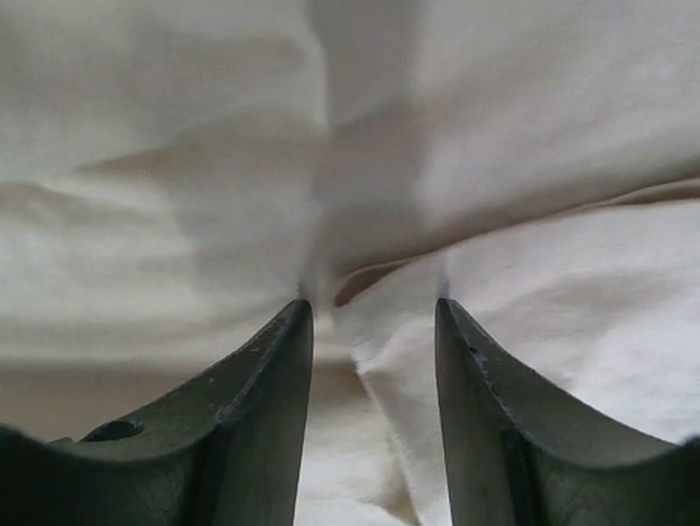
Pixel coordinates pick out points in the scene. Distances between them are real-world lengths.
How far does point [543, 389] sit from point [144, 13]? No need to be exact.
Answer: The distance is about 3 inches.
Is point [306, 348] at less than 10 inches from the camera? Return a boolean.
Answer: True
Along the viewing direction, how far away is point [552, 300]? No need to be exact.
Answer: Point [552, 300] sits about 6 inches away.
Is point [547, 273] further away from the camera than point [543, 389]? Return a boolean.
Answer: True
